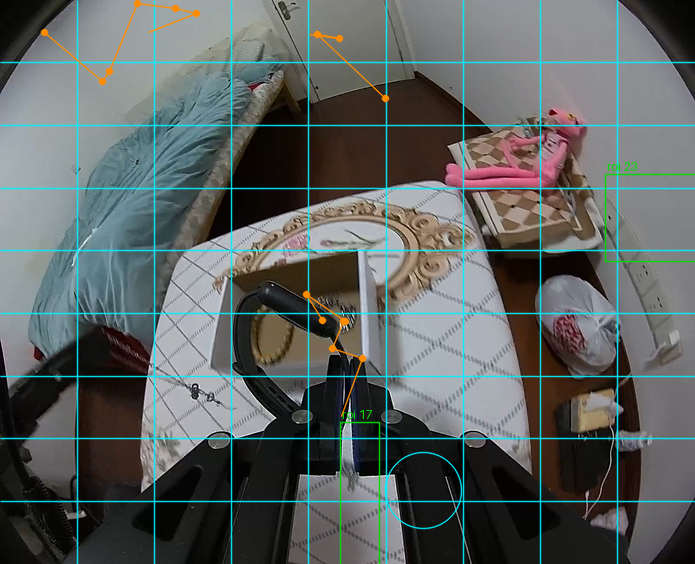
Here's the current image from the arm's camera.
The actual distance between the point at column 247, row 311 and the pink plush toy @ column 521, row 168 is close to eighty-five centimetres.
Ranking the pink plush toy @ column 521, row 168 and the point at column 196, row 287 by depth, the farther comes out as the pink plush toy @ column 521, row 168.
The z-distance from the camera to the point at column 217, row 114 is seventy-five centimetres.
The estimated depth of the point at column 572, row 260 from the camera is sixty-four centimetres.
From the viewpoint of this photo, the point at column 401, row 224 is thirty-seven centimetres away.
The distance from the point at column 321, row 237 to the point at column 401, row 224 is twelve centimetres.
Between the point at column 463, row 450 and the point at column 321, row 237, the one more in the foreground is the point at column 463, row 450.
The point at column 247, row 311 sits thirteen centimetres from the camera.
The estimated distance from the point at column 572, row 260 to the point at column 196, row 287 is one hundred four centimetres.
